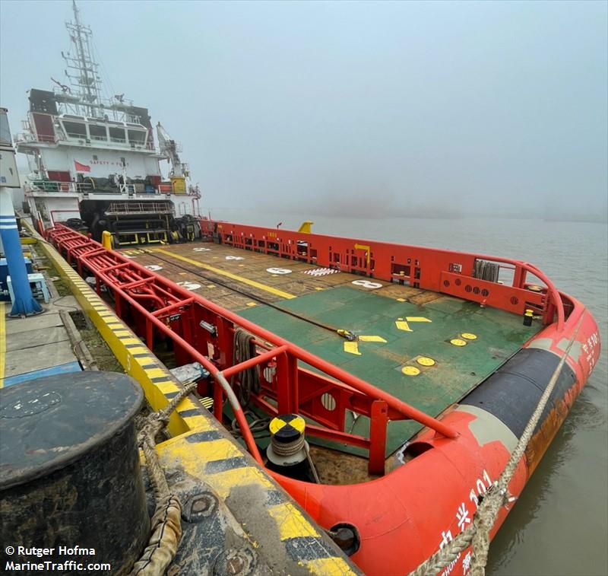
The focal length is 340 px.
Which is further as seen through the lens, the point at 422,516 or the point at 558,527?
the point at 558,527

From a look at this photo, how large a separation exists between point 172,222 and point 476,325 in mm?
15546

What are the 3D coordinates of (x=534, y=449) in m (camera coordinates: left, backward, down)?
(-2.20, -3.24, 1.54)

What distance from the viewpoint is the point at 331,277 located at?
369 inches

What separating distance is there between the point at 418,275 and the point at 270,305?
3.69 meters

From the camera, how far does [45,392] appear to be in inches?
46.6

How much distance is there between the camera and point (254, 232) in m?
13.5

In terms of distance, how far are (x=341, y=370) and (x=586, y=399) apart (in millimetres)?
4763

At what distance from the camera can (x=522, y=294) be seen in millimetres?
6266

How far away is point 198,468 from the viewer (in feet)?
5.49

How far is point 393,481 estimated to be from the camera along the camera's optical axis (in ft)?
7.13

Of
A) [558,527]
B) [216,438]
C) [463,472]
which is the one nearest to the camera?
[216,438]

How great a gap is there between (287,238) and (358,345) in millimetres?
7178

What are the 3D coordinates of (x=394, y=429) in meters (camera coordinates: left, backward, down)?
(-0.93, -3.49, 1.45)

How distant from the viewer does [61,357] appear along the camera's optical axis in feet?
12.3

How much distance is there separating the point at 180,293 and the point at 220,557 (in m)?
3.79

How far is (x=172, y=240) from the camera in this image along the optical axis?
16.9m

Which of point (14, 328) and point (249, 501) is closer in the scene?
point (249, 501)

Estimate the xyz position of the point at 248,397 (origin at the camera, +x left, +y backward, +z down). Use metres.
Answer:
(0.58, -3.55, 1.15)

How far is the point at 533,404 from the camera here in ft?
11.3

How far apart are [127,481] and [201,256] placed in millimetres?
11946

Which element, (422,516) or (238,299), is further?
(238,299)

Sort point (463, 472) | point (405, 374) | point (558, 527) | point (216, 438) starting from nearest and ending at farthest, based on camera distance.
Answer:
point (216, 438)
point (463, 472)
point (558, 527)
point (405, 374)
